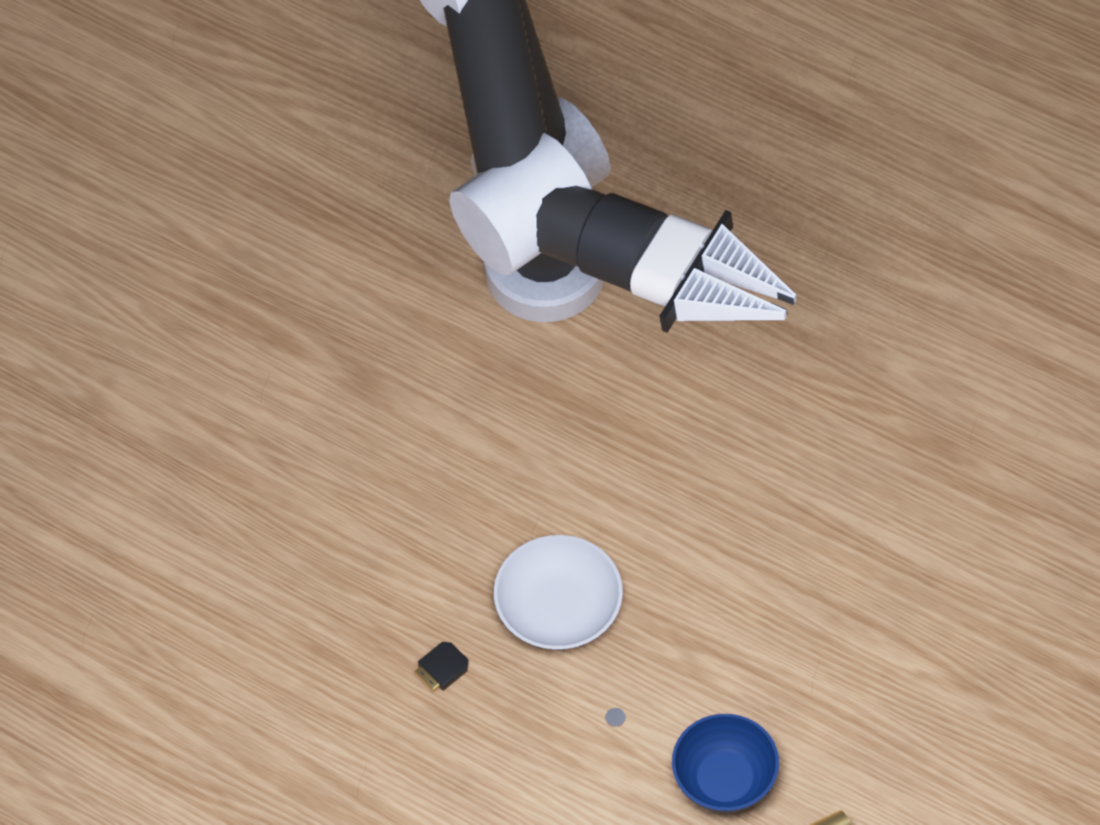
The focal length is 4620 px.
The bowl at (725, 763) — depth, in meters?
About 3.98m
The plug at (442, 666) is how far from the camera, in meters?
About 4.03m
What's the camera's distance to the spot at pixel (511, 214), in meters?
About 3.84m
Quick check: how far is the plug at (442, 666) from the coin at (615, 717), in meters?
About 0.16m
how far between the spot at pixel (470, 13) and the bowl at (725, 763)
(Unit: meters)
About 0.68m
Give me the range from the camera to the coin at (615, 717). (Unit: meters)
About 4.01m
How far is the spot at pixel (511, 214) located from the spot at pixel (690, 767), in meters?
About 0.51m
